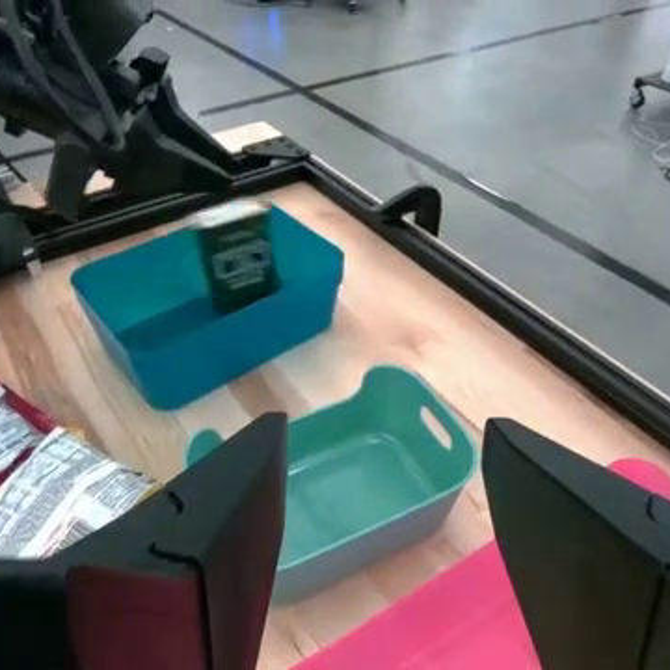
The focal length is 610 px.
- Where would the small green box seen at (229, 224) land, bottom or top, once the image is given a quarter-turn counterclockwise?
[A] bottom [B] top
- A
- For a grab at the centre of this view, which way should the robot correct to get the small green box seen at (229, 224), left or right?
[A] right [B] left
- B
